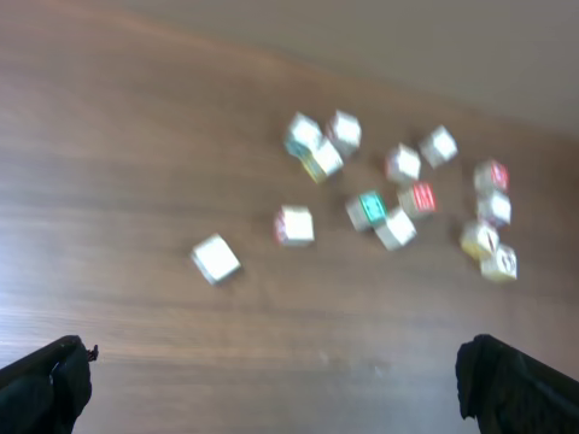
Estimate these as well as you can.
1. Suppose I flip the picture like a mirror. Where does the whitish cube seen at x=395, y=233 land relative to the ball-marked cube seen at x=293, y=223: left or right?
Left.
2. If this photo were mirrored by mistake, on which side of the whitish cube seen at x=395, y=233 would the ball-marked cube seen at x=293, y=223 appear, right or left?
Right.
